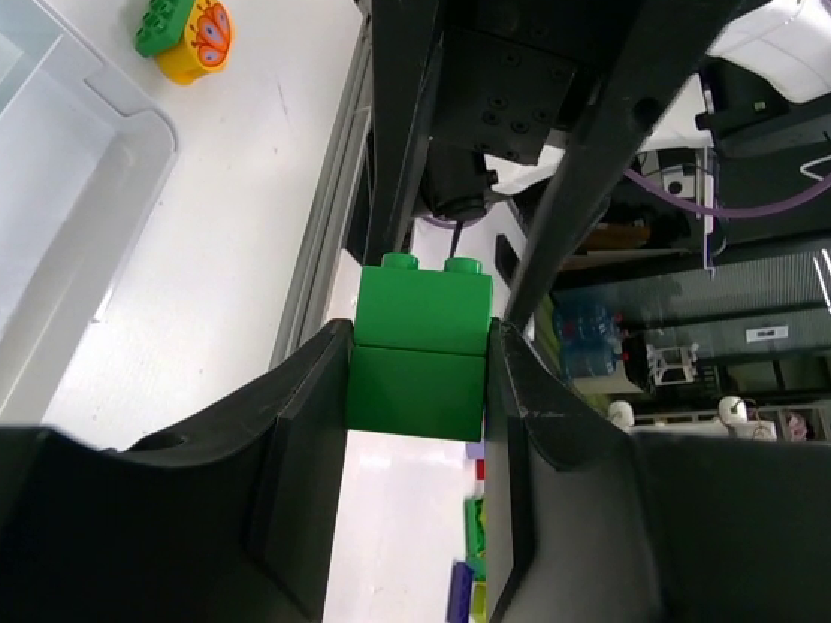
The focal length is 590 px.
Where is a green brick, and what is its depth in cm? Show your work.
Pixel: (404, 392)
Opposite edges: (411, 435), (419, 352)
Apparent size = sqrt((419 - 411)^2 + (435 - 352)^2) = 83 px
Physical size ≈ 1.9 cm
Distance = focal length * physical size / apparent size = 590 * 1.9 / 83 = 13.5 cm
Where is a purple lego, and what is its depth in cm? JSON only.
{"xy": [459, 589], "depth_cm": 66.5}
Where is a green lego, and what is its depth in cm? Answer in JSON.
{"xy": [171, 6], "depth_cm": 39.1}
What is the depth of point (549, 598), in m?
0.062
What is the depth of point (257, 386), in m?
0.100
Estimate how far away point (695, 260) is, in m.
4.175
